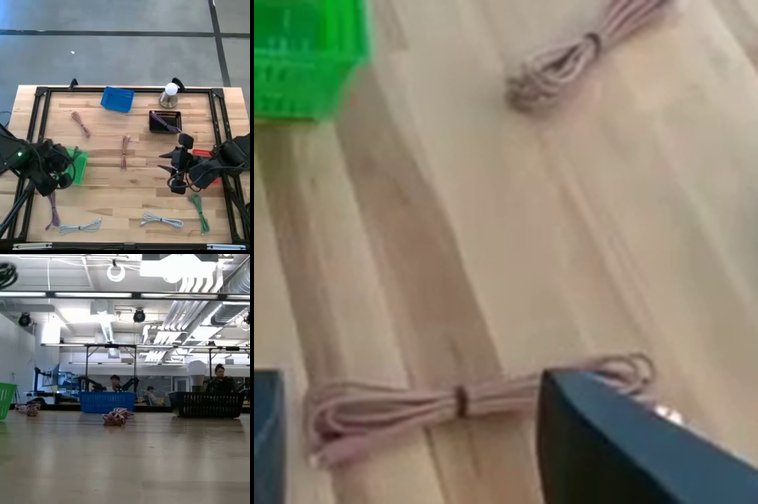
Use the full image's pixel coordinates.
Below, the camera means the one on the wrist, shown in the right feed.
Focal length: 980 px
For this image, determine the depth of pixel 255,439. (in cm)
8.3 centimeters, roughly.

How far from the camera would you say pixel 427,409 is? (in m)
It's about 0.420 meters away.

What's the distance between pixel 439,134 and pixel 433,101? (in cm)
They're about 2.4 centimeters apart.

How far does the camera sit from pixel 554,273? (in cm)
I'd estimate 49.3 centimeters.

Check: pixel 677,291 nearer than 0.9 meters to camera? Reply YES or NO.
YES

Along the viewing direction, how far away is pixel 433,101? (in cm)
It's about 54.1 centimeters away.

